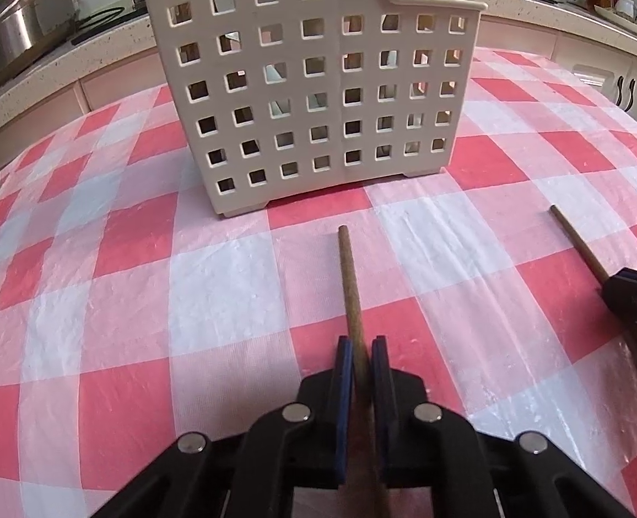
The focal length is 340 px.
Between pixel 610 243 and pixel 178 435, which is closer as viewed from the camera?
pixel 178 435

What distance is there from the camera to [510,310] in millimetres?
134

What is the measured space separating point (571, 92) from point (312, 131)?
364 mm

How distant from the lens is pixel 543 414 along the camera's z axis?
103mm

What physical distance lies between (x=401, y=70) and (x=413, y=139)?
0.04 metres

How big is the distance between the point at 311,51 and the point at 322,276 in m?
0.10

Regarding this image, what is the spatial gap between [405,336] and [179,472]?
0.10 meters

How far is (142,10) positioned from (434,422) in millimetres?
538

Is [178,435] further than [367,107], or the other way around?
[367,107]

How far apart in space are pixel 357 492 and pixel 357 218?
0.13 metres

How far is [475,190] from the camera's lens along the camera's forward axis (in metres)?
0.18

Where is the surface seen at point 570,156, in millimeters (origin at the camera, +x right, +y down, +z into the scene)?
(195, -84, 206)

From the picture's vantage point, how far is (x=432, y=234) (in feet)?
0.54

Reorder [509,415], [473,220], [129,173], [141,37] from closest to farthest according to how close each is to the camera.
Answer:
[509,415]
[473,220]
[129,173]
[141,37]

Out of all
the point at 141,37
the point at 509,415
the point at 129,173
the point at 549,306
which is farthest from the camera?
the point at 141,37

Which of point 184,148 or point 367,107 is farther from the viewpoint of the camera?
point 184,148

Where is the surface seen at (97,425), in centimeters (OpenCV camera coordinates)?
(-10.3, 7.3, 11.6)

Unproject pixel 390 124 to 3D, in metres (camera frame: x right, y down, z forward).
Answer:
(0.036, -0.069, 0.162)

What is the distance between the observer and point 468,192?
0.18 m

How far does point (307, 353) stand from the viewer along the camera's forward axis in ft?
0.43

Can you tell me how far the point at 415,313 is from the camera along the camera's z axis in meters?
0.14

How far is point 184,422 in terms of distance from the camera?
0.385 feet

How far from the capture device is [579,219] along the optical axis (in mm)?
164
